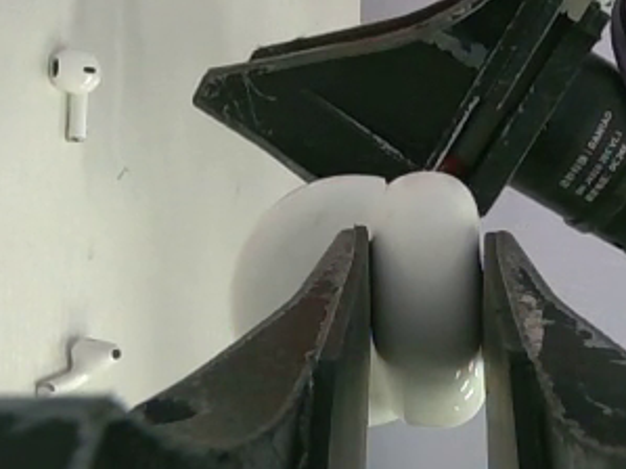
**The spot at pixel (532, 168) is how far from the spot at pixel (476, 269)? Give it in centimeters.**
13.1

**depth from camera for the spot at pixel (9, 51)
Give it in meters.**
0.263

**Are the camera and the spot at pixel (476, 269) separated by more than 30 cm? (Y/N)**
N

